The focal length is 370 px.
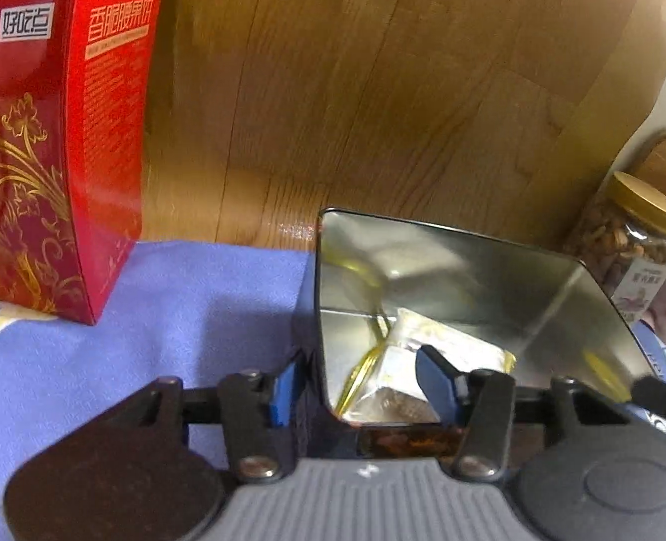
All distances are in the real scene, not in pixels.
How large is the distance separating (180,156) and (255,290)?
0.119 m

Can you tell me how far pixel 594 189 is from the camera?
1.002 ft

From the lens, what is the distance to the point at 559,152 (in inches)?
10.82

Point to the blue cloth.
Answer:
(133, 375)

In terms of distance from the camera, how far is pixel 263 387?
9.7 cm

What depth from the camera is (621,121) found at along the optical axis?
0.806ft

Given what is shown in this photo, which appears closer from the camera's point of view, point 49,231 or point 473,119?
point 49,231

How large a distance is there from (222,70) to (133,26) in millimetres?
85

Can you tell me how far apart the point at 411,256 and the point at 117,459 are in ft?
0.600

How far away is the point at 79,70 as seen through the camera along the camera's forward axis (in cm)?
10.9

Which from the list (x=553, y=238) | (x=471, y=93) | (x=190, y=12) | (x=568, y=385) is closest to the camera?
(x=568, y=385)

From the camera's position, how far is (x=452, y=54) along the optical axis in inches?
8.50

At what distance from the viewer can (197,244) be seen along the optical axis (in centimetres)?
25.7

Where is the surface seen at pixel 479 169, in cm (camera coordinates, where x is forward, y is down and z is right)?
(28.8, -8.6, 12.2)

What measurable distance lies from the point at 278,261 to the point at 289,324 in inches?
2.14

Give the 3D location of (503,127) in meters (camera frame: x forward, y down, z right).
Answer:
(0.258, -0.115, 0.133)

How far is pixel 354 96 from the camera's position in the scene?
0.786 feet

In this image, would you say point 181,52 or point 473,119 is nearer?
point 181,52
